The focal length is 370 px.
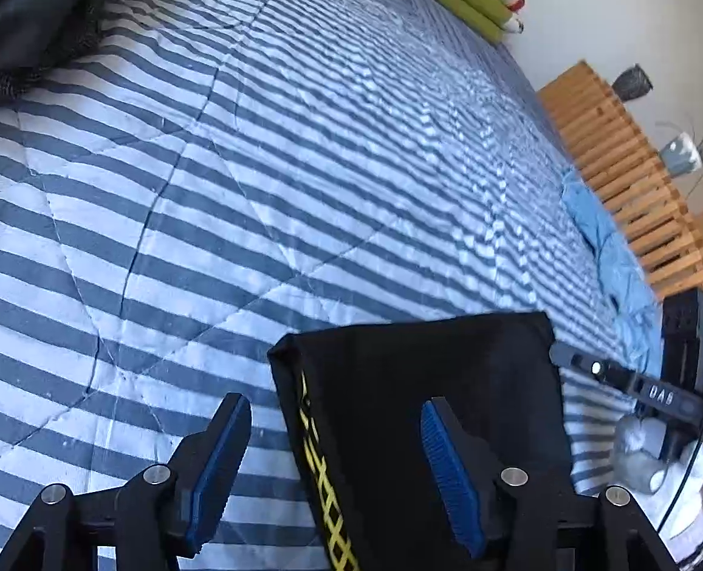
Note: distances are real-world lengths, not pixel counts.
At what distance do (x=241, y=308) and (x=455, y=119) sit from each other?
16.44 inches

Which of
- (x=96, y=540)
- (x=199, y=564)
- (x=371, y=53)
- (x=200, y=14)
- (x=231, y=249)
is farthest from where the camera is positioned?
(x=371, y=53)

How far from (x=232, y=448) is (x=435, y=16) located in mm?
1123

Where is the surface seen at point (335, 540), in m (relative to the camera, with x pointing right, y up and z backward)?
(-0.006, -0.113, -0.140)

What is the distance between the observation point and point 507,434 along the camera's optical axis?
23.3cm

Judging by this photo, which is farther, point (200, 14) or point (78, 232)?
point (200, 14)

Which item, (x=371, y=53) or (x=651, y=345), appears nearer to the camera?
(x=371, y=53)

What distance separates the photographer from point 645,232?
2.830 ft

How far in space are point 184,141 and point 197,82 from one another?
62 mm

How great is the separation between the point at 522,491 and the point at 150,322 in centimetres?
15.3

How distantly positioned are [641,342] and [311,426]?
0.718 metres

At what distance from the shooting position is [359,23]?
0.452 meters

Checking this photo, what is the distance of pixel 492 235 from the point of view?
1.190 ft

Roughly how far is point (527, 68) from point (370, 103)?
173.2 cm

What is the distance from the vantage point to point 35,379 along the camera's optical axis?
10.8cm

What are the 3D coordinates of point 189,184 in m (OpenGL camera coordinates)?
(-0.087, 0.056, -0.187)

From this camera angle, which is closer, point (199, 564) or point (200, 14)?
point (199, 564)

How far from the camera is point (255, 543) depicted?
132 millimetres

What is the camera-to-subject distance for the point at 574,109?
1210 millimetres

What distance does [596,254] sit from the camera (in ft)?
2.108

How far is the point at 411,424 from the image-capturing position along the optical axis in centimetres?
19.1

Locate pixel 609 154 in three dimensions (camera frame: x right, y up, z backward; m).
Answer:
(0.901, 0.464, -1.030)

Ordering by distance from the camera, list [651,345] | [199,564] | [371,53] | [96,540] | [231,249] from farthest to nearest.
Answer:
[651,345], [371,53], [231,249], [199,564], [96,540]
